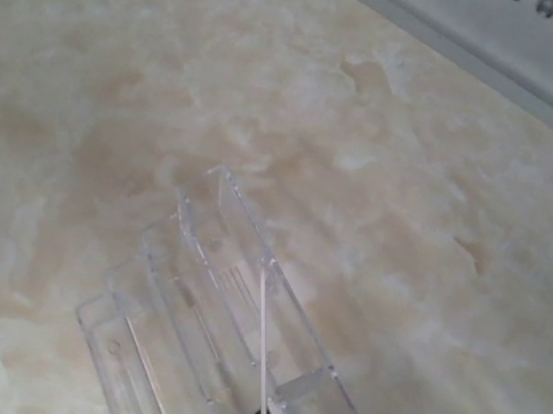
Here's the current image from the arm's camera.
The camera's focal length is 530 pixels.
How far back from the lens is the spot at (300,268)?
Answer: It's roughly 315 mm from the lens.
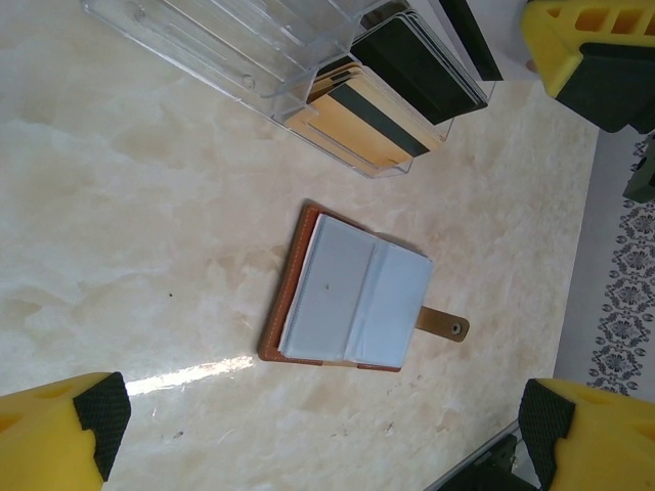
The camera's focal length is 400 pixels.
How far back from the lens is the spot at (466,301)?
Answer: It's roughly 430 mm from the lens.
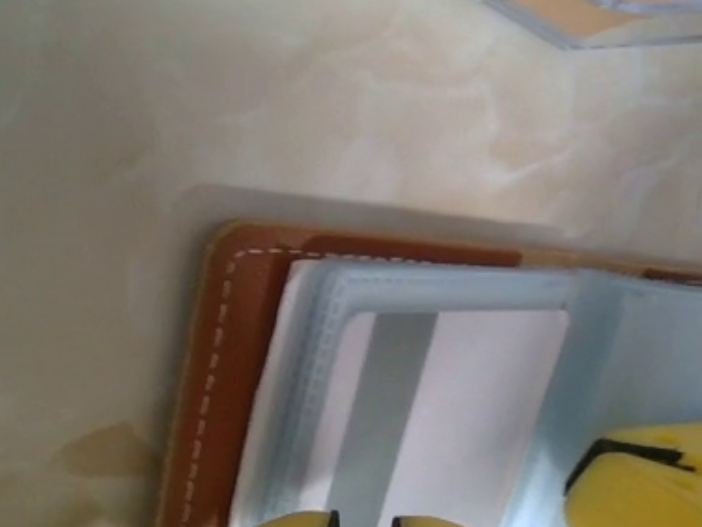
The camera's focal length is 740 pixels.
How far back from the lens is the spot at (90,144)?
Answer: It's roughly 77 mm from the lens.
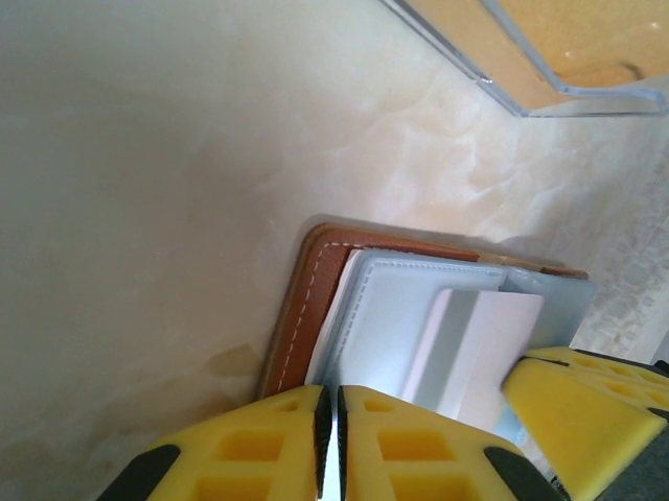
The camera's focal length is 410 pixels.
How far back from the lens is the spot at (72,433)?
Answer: It's roughly 65 mm from the lens.
